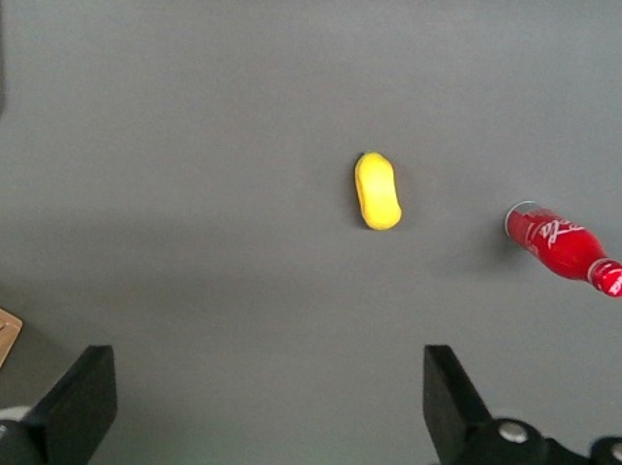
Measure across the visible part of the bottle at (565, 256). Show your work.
Physical size ≈ 5.2 cm
Endpoints: (557, 273), (582, 227)
Apparent size = √((582 − 557)² + (273 − 227)²) = 52 px
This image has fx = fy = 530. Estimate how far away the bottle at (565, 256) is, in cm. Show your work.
Depth = focal length × physical size ÷ apparent size = 530 × 5.2 ÷ 52 = 53.0 cm
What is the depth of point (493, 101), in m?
0.587
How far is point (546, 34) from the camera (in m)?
0.575
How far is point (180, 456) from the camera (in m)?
0.669
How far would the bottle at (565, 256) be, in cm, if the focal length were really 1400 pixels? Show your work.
Depth = focal length × physical size ÷ apparent size = 1400 × 5.2 ÷ 52 = 140.0 cm
